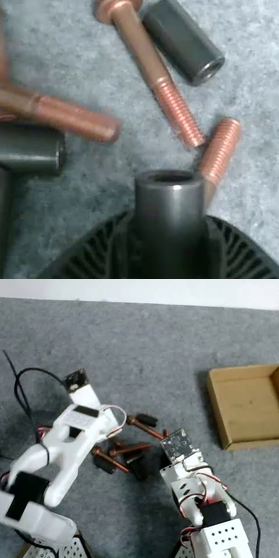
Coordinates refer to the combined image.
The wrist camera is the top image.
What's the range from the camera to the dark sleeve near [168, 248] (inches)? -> The camera is 4.4 inches from the dark sleeve near [168, 248].
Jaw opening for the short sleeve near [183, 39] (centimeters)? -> Around 1.8 centimeters, I'd say.
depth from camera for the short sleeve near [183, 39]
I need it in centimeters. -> I'd say 16.6 centimeters.
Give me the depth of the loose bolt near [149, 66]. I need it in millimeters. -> Close to 167 millimeters.
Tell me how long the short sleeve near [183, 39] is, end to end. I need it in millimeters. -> 37 millimeters or so.
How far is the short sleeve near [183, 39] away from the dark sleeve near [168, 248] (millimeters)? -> The distance is about 86 millimeters.
